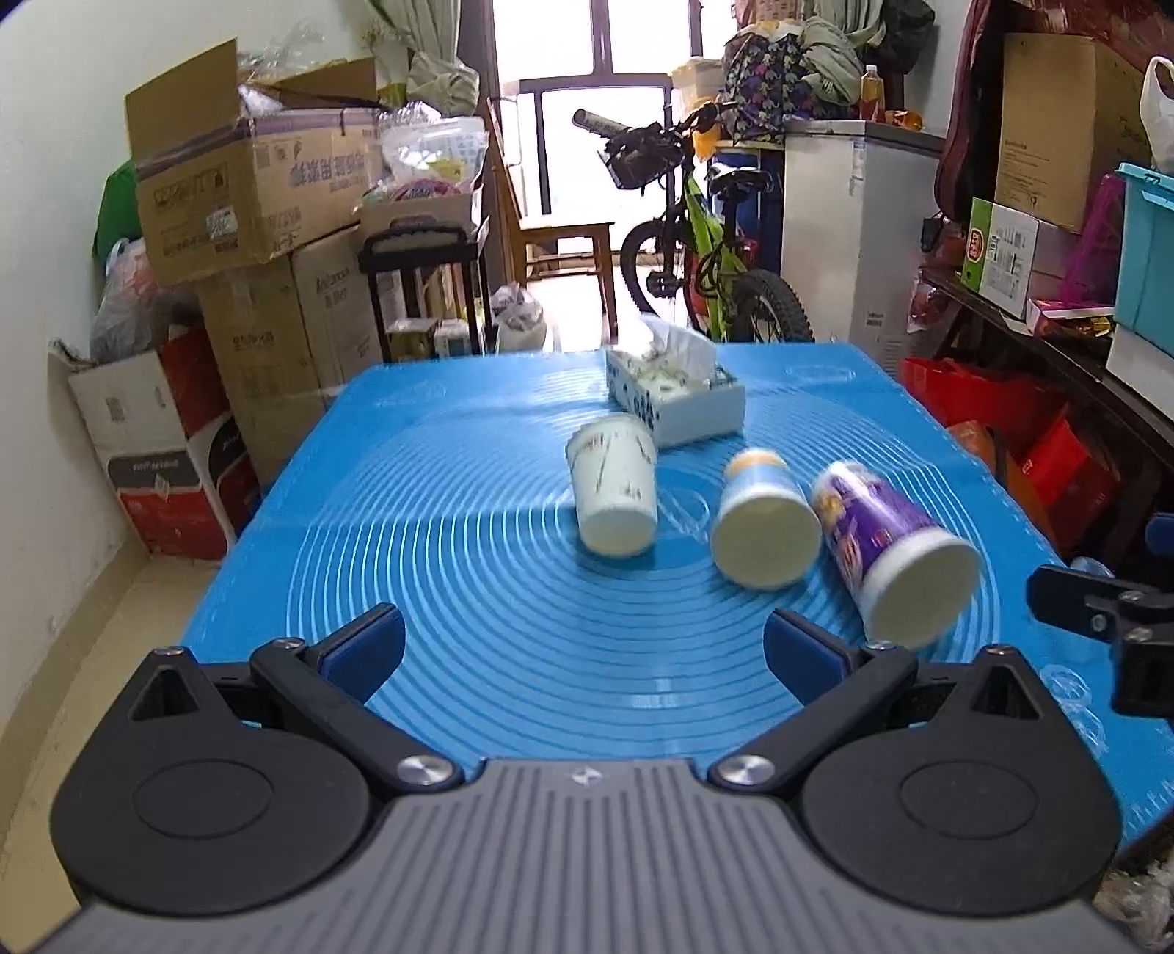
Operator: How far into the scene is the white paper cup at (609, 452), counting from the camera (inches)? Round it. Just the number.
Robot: 15
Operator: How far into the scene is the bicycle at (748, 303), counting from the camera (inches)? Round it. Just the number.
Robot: 39
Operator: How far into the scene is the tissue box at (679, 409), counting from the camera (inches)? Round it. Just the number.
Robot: 18
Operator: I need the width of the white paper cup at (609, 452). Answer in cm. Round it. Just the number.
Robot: 5
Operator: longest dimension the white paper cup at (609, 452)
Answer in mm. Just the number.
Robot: 100
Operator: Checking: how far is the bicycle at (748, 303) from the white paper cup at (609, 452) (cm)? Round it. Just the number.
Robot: 75
